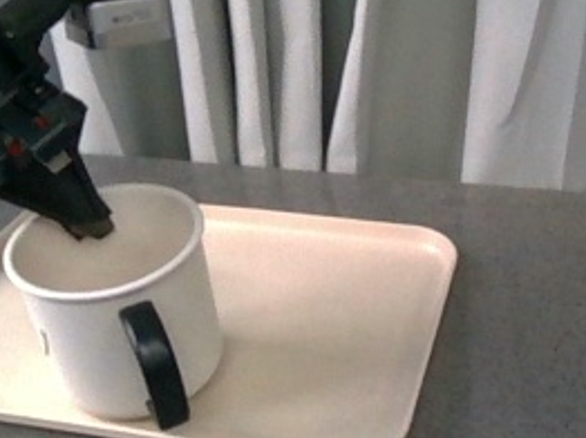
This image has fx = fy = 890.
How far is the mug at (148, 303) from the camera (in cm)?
42.2
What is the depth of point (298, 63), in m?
0.651
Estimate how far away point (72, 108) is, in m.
0.396
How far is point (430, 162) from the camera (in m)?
0.697
